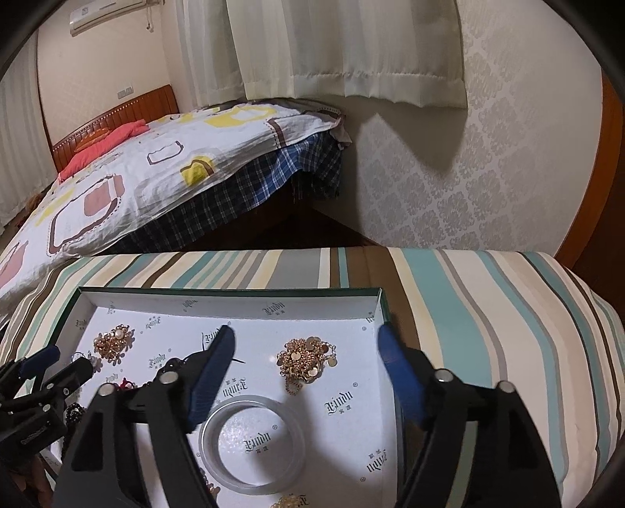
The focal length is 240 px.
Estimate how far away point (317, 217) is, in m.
1.043
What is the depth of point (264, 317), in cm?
17.9
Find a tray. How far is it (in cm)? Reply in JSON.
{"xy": [348, 413], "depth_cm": 12.8}
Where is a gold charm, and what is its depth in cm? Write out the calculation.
Pixel: (300, 364)
Edges: (281, 375), (327, 342)
Size in pixels = √((327 - 281)² + (375 - 342)²) = 57 px
Real size ≈ 3.9 cm
Depth = focal length × real size / size in pixels = 240 × 3.9 / 57 = 16.4 cm
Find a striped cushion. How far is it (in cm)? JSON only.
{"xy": [489, 316], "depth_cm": 16.1}
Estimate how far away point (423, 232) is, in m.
0.661
